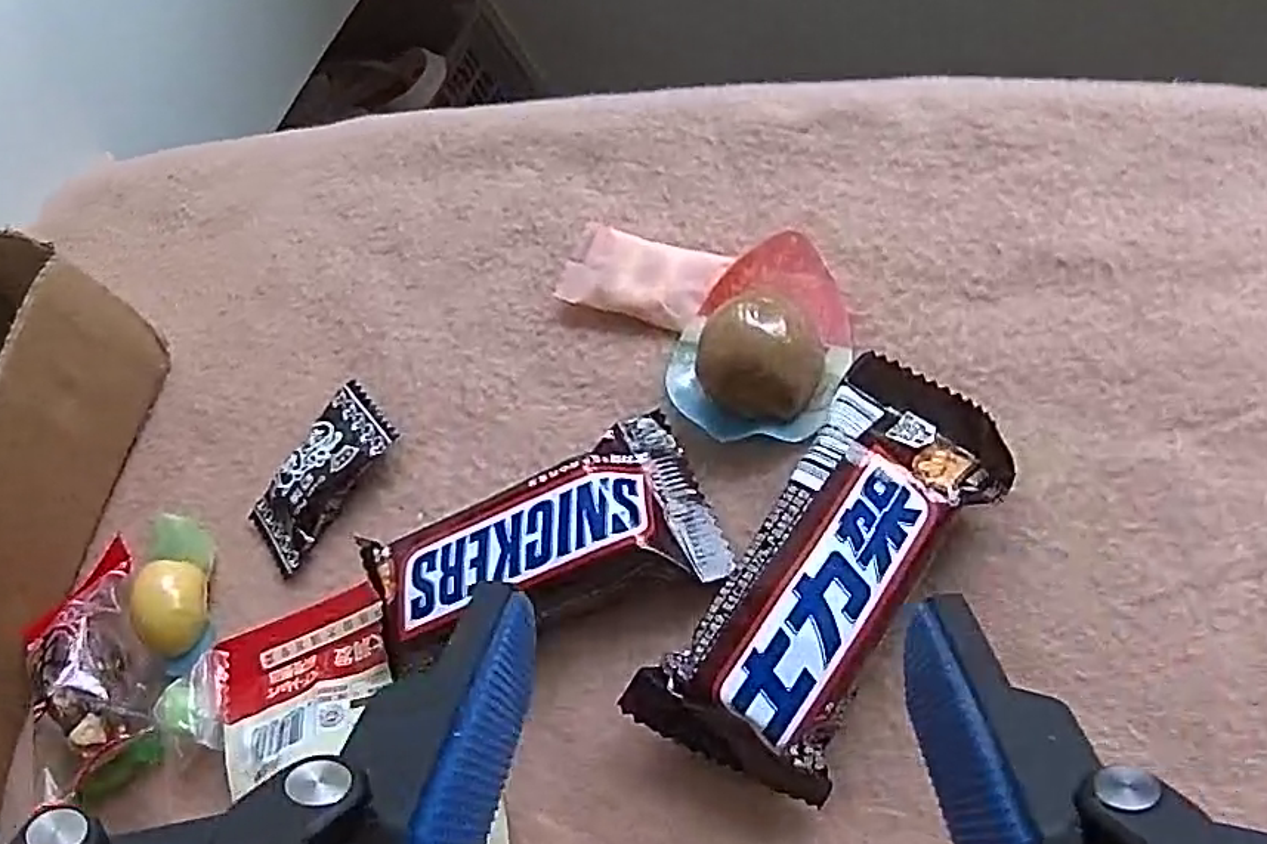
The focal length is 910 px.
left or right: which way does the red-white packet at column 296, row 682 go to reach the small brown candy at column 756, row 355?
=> right
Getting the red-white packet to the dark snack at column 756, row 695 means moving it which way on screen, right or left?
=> right
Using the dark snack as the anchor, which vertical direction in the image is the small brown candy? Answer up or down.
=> up
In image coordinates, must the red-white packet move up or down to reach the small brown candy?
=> up
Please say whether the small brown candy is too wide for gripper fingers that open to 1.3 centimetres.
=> yes
